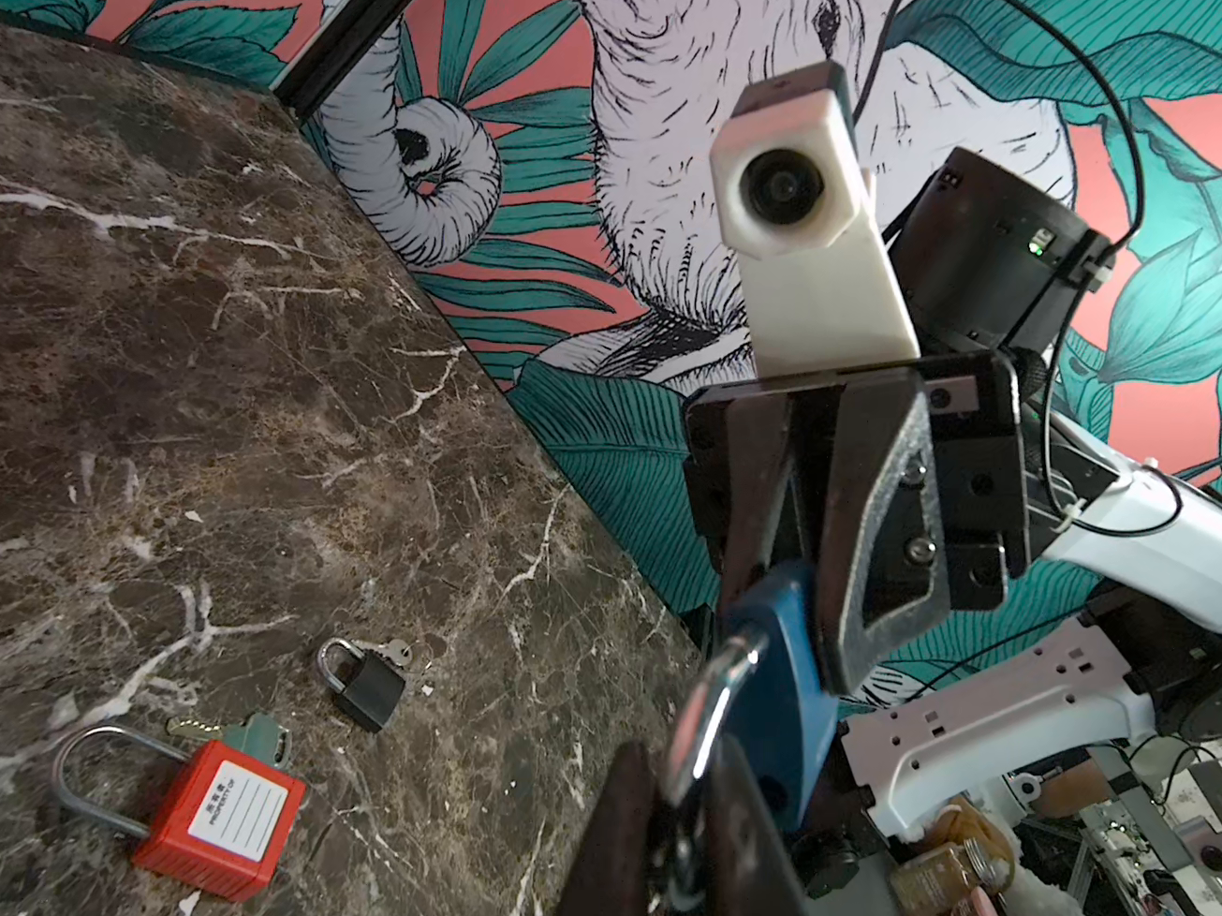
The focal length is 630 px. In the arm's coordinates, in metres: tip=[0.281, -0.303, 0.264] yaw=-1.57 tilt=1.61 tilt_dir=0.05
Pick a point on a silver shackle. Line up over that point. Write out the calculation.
Silver shackle: pixel (706, 713)
Where the gripper would land: below the picture
Offset right in the picture: about -0.005 m
Offset up in the picture: about -0.001 m
Picture right, in the arm's axes = (cos(yaw), sin(yaw)) = (cos(-1.57), sin(-1.57)) = (0.001, -1.000)
Picture up, in the arm's axes = (-sin(yaw), cos(yaw)) = (1.000, 0.001)
Move = offset right * picture right + offset up * picture up = -0.005 * (0.001, -1.000) + (-0.001) * (1.000, 0.001) = (-0.001, 0.005) m
Target = tip + move = (0.281, -0.303) + (-0.001, 0.005) = (0.280, -0.298) m
Distance to move = sqrt((-0.001)^2 + 0.005^2) = 0.005 m
Lined up already (within 0.02 m)? 0.005 < 0.02, so yes
